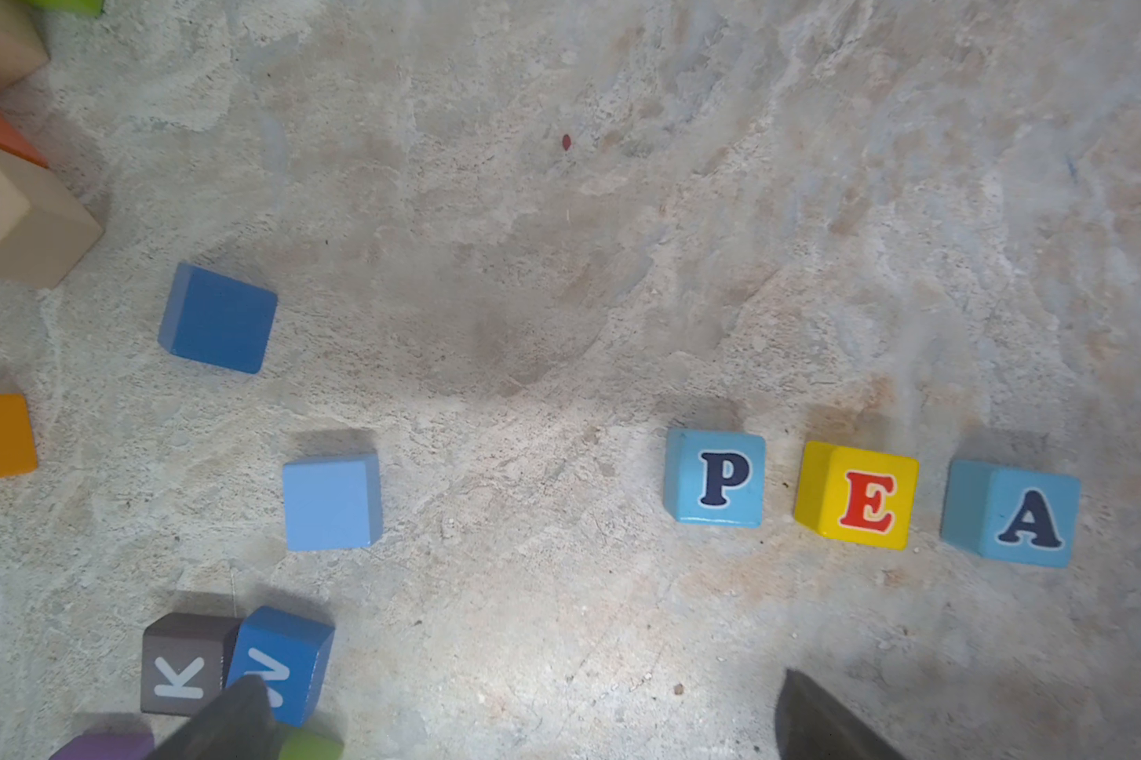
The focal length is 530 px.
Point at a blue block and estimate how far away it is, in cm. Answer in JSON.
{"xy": [221, 314], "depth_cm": 18.3}
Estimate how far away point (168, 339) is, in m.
0.18
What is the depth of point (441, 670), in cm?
19.6
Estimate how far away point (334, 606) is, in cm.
19.7
